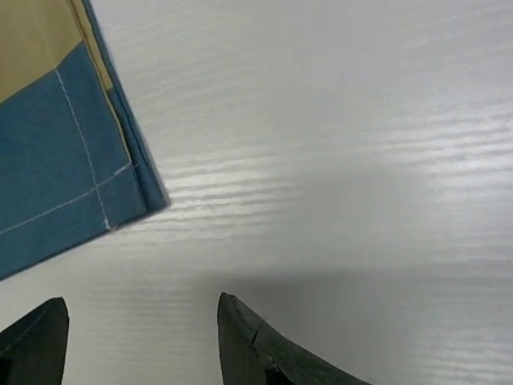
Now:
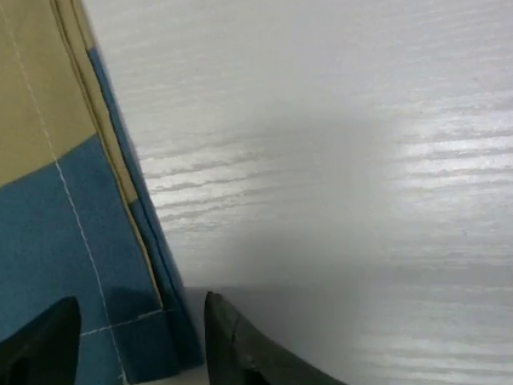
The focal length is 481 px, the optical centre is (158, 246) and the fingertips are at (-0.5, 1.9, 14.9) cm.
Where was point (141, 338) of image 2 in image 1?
[118, 190]
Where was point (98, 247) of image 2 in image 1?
[87, 128]
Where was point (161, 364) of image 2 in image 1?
[133, 207]
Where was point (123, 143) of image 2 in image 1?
[101, 47]
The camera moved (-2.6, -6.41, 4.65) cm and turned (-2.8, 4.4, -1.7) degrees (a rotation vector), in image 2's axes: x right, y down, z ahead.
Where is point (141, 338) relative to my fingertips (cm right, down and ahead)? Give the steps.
Same point in image 1: (118, 190)
Lens distortion: small
Corrected for the turn = (118, 190) rotated by (2.8, -4.4, 1.7) degrees = (82, 164)
Disparity in y = 164 − 338 = -174 px
Pixels from centre = 164 − 246 = -82 px
Depth = (focal length × move down − pixels from centre × move ahead) ÷ disparity = (481 × (-6.41) − (-82) × 4.65) ÷ (-174) = (-3083.21 − (-381.3)) ÷ (-174) = -2701.91 ÷ (-174) = 15.5 cm
Right of the camera = (x − centre x) × depth ÷ focal length = (141 − 158) × 15.5 ÷ 481 = -0.5 cm
Down from the camera = (y − centre y) × depth ÷ focal length = (338 − 246) × 15.5 ÷ 481 = 3.0 cm
From the fingertips = (right, down, depth) − fingertips = (-0.5, 3.0, 15.5) − (-0.5, 1.9, 14.9) = (0.0, 1.1, 0.6) cm
Between the fingers? maybe
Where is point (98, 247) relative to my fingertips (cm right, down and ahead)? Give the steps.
Same point in image 1: (87, 128)
Lens distortion: small
Corrected for the turn = (87, 128) rotated by (2.8, -4.4, 1.7) degrees = (52, 98)
Disparity in y = 98 − 247 = -149 px
Pixels from centre = 98 − 246 = -148 px
Depth = (focal length × move down − pixels from centre × move ahead) ÷ disparity = (481 × (-6.41) − (-148) × 4.65) ÷ (-149) = (-3083.21 − (-688.2)) ÷ (-149) = -2395.01 ÷ (-149) = 16.1 cm
Right of the camera = (x − centre x) × depth ÷ focal length = (98 − 158) × 16.1 ÷ 481 = -2.0 cm
Down from the camera = (y − centre y) × depth ÷ focal length = (247 − 246) × 16.1 ÷ 481 = 0.0 cm
From the fingertips = (right, down, depth) − fingertips = (-2.0, 0.0, 16.1) − (-0.5, 1.9, 14.9) = (-1.5, -1.9, 1.2) cm
Between the fingers? no
